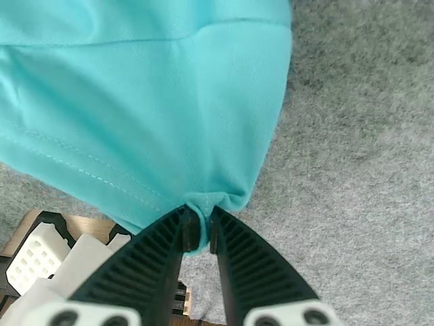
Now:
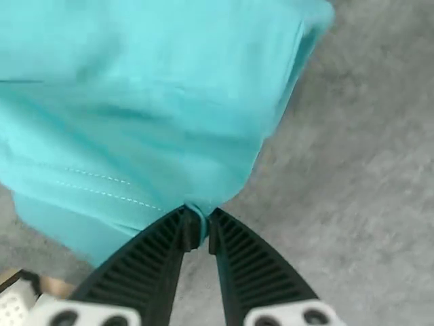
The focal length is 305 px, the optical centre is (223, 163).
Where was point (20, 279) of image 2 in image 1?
[41, 223]
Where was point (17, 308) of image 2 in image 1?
[44, 254]
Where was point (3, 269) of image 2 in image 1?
[22, 215]
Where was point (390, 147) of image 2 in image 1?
out of view
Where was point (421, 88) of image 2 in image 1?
out of view
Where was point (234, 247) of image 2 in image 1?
on the gripper
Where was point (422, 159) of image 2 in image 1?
out of view
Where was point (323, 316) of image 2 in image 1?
on the gripper
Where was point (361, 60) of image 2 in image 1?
out of view
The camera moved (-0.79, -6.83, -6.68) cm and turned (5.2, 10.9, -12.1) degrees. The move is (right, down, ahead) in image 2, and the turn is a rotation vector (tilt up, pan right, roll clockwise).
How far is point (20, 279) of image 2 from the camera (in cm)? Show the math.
In image 1: (41, 223)
Lens distortion: small
Without the rotation = (41, 223) rotated by (-5.2, -10.9, 12.1) degrees = (-67, 210)
Disparity in x = -67 − 20 = -87 px
Pixels from centre = -67 − 223 = -290 px
Depth = (focal length × move right − pixels from centre × move ahead) / disparity = (305 × (-0.79) − (-290) × (-6.68)) / (-87) = (-240.95 − 1937.2) / (-87) = -2178.15 / (-87) = 25.0 cm
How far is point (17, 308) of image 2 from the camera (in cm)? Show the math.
In image 1: (44, 254)
Lens distortion: small
Without the rotation = (44, 254) rotated by (-5.2, -10.9, 12.1) degrees = (-74, 247)
Disparity in x = -74 − 17 = -91 px
Pixels from centre = -74 − 223 = -297 px
Depth = (focal length × move right − pixels from centre × move ahead) / disparity = (305 × (-0.79) − (-297) × (-6.68)) / (-91) = (-240.95 − 1983.96) / (-91) = -2224.91 / (-91) = 24.4 cm
